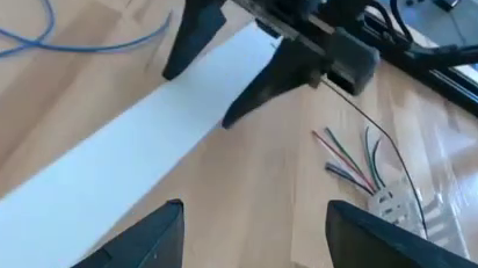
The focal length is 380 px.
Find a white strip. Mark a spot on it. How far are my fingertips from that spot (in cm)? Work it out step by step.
Where the fingertips would meet: at (262, 221), depth ≈ 11.0 cm
White strip: at (35, 232), depth ≈ 19.8 cm
Forward = object depth - fingertip depth = 19.8 - 11.0 = 8.8 cm
Right of the fingertips ≈ -11.2 cm
Down from the fingertips ≈ 2.2 cm
Distance = √(forward² + right² + down²) = √(8.8² + (-11.2)² + 2.2²) = 14.4 cm
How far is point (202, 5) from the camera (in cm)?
28.0
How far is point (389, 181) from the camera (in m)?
0.380
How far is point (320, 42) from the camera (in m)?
0.244
